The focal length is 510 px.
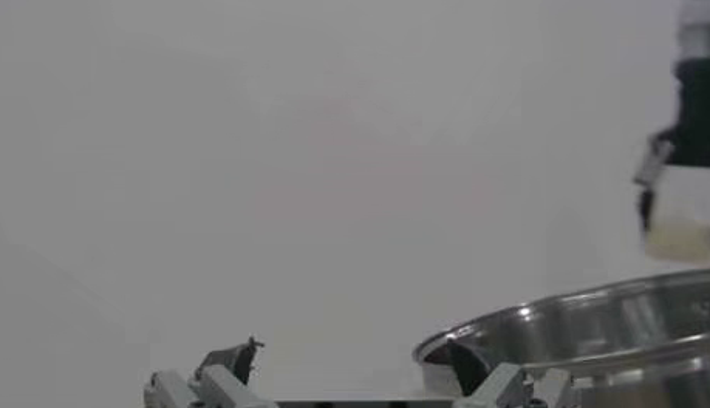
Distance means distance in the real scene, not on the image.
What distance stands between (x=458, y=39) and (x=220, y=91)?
0.310 metres

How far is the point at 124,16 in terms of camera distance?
0.575 m

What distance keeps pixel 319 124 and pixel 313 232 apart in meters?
0.135

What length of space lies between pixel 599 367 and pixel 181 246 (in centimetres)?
46.9

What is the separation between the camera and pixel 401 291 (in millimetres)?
670

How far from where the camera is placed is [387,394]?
2.167ft

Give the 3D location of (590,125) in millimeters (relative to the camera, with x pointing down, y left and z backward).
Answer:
(-104, -317, -711)

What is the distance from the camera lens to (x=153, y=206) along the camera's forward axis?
0.589 m

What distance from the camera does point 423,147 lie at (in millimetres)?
672

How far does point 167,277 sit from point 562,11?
0.610 metres

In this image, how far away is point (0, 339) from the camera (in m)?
0.546

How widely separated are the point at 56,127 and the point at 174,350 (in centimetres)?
29.3

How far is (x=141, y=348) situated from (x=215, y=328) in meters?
0.091

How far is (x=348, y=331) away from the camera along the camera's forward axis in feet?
2.138

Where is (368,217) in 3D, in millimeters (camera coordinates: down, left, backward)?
(18, -17, -658)

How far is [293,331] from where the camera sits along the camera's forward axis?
2.079ft

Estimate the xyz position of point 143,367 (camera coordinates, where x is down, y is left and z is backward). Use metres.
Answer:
(0.196, 0.256, -0.588)

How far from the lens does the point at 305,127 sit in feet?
2.082
